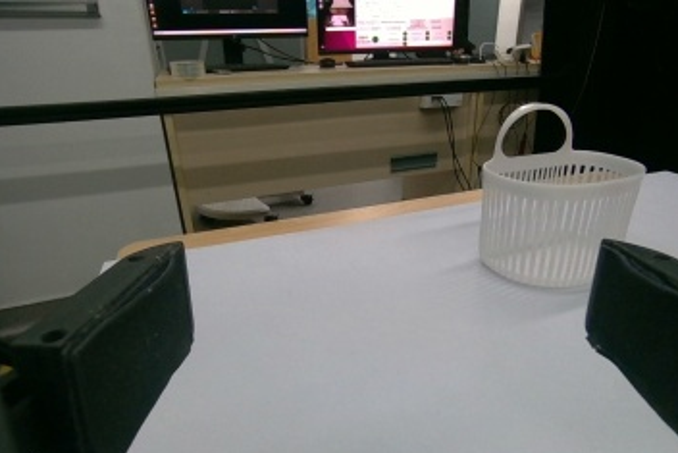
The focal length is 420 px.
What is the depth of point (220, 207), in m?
2.03
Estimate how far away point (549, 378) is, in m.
0.26
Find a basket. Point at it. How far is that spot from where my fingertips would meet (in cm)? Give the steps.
Where the fingertips would meet: at (379, 259), depth ≈ 11.4 cm
Basket: at (559, 197), depth ≈ 31.3 cm
Forward = object depth - fingertip depth = 31.3 - 11.4 = 19.9 cm
Right of the fingertips ≈ 15.3 cm
Down from the fingertips ≈ -3.3 cm
Total distance = sqrt(forward^2 + right^2 + down^2) = sqrt(19.9^2 + 15.3^2 + (-3.3)^2) = 25.3 cm
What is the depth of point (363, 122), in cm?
155.5
